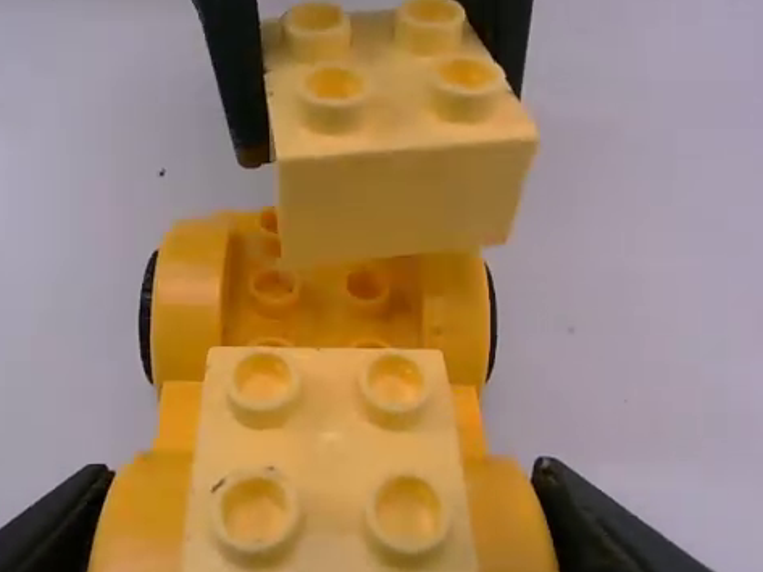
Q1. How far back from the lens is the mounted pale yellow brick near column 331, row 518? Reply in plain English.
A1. The mounted pale yellow brick near column 331, row 518 sits about 0.069 m away.

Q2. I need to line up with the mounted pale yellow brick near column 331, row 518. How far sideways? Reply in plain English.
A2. Roughly 0.001 m right for the mounted pale yellow brick near column 331, row 518.

